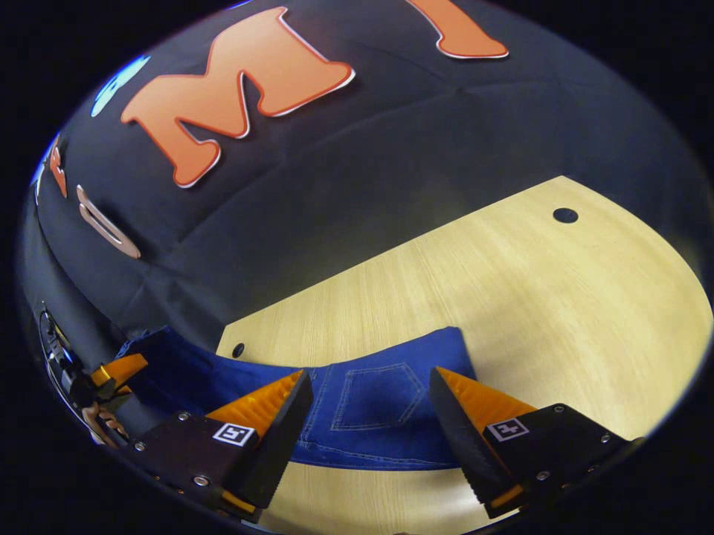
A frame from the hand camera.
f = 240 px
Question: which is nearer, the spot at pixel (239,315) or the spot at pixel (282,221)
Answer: the spot at pixel (282,221)

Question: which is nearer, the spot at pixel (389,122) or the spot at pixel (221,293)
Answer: the spot at pixel (389,122)

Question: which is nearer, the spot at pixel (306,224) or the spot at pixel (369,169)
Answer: the spot at pixel (369,169)

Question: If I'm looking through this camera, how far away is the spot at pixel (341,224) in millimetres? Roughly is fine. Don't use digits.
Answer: four hundred seventy-four millimetres

